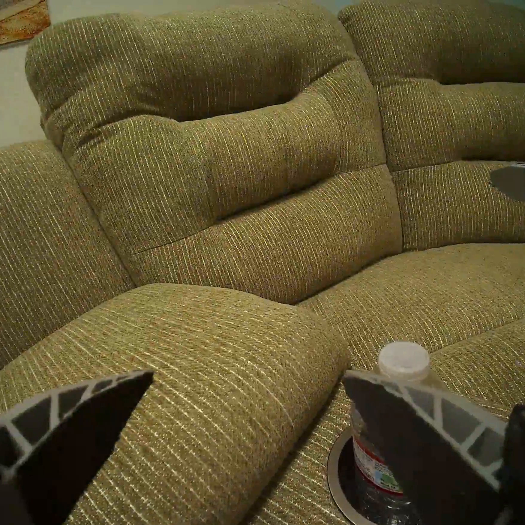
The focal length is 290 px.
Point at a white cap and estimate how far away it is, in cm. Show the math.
Pixel: (405, 360)
Endpoints: (378, 361), (430, 361)
Apparent size = 430 - 378 = 52 px
Physical size ≈ 2.7 cm
Depth = focal length * physical size / apparent size = 290 * 2.7 / 52 = 15.1 cm
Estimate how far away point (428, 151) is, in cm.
62.2
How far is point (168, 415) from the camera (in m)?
0.195
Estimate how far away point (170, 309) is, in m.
0.332
